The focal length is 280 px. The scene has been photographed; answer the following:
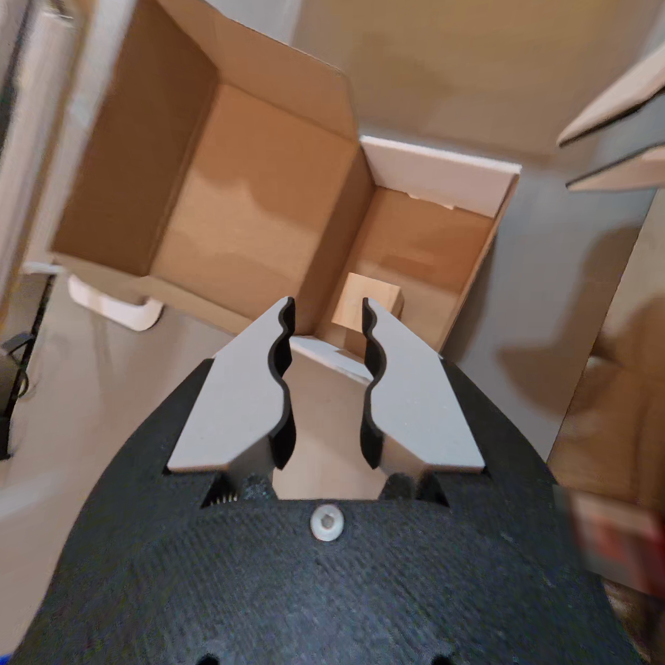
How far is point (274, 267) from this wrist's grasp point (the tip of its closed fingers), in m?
0.071

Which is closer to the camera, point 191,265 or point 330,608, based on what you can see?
point 330,608

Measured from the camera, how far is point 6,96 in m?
0.171

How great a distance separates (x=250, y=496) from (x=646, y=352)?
329 mm

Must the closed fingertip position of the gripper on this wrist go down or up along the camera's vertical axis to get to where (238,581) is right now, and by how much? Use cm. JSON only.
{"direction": "down", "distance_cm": 5.3}

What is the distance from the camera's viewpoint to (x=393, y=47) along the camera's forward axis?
0.813 ft

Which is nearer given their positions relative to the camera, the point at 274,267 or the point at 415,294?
the point at 274,267

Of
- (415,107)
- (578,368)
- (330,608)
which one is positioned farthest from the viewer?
(415,107)

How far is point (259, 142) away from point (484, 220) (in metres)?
0.174

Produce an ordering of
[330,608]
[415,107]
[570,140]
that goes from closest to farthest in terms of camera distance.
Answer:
[330,608]
[570,140]
[415,107]

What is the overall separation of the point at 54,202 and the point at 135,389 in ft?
1.035

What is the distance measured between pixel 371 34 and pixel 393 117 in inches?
3.45

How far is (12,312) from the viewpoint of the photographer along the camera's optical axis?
0.408 metres

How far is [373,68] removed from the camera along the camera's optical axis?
253mm

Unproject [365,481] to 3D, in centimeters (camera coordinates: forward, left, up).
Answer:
(22.8, -2.7, -12.2)

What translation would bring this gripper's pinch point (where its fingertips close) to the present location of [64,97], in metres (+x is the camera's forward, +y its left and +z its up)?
(0.036, 0.182, 0.145)

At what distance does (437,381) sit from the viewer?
8.6cm

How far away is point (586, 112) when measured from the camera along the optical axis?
126mm

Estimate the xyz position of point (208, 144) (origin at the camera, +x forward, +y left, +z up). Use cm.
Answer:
(19.1, 8.5, 12.9)

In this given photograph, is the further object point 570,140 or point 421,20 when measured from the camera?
point 421,20

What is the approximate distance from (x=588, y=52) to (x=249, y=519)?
0.341 m

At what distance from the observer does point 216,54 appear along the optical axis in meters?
0.169

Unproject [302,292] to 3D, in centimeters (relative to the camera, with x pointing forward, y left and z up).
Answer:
(20.7, 2.2, 2.9)

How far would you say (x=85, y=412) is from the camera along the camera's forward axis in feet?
1.118

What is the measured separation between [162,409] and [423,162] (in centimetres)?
20.5

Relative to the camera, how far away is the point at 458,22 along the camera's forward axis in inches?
9.09

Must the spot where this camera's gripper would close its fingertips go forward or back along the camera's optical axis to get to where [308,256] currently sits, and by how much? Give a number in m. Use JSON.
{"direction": "forward", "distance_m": 0.048}
